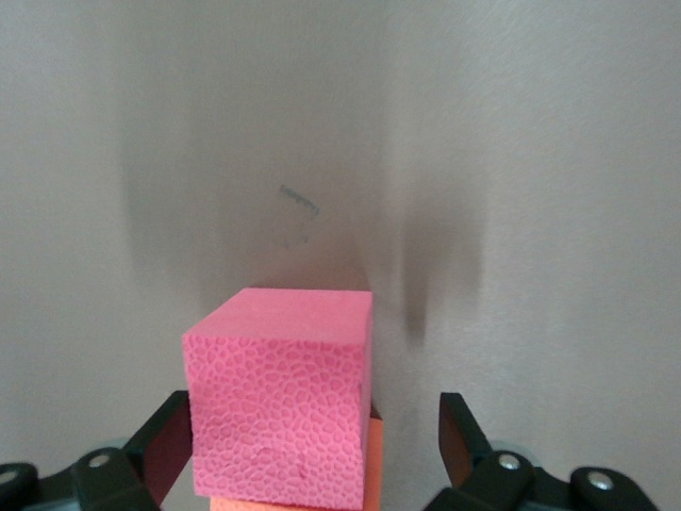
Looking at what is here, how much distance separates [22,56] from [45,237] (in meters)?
0.081

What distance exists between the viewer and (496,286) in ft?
0.576

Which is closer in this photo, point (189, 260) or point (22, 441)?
point (189, 260)

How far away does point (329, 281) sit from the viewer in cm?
18.4

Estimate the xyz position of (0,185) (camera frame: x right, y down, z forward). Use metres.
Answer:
(-0.165, -0.036, 0.196)

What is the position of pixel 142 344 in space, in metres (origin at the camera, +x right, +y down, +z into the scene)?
(-0.100, 0.042, 0.203)

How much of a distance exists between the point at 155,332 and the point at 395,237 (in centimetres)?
12.4

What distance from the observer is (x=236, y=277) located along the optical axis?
190mm

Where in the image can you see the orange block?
(370, 470)

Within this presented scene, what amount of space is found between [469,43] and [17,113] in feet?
0.662

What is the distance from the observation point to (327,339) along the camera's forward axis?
12.8 centimetres

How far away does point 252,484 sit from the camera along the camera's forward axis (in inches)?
5.41

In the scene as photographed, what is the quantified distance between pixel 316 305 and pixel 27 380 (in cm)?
17.1

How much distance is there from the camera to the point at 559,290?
17.2cm

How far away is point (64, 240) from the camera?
0.647ft

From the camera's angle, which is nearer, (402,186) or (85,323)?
(402,186)

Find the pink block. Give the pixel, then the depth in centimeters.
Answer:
(282, 395), 13.0 centimeters

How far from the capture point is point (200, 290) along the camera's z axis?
193 mm

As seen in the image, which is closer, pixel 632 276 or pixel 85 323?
pixel 632 276
